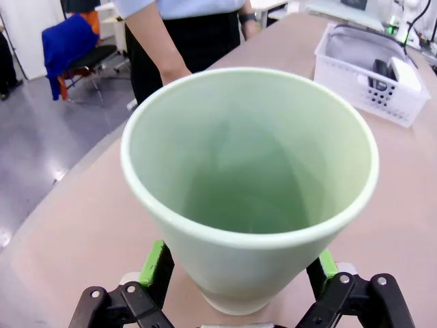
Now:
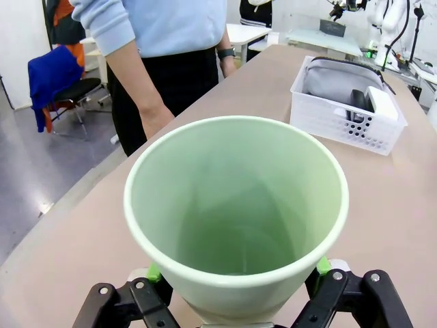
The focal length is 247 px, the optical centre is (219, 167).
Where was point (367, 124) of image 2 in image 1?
[390, 93]
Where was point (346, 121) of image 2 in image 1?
[369, 88]
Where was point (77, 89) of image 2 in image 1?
[92, 57]
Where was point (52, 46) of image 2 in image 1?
[66, 14]
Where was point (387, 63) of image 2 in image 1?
[408, 40]
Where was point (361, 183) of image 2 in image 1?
[383, 151]
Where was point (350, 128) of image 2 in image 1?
[373, 95]
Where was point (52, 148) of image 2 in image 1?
[67, 116]
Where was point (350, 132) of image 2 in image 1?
[373, 99]
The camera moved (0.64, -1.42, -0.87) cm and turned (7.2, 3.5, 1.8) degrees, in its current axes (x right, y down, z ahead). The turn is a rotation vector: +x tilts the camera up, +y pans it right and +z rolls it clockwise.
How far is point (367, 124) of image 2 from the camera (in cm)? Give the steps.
In image 1: (390, 93)
Lens distortion: too large to triangulate
Estimated depth: about 35.8 cm
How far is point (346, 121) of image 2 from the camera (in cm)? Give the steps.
In image 1: (369, 88)
Lens distortion: too large to triangulate
Estimated depth: about 37.2 cm
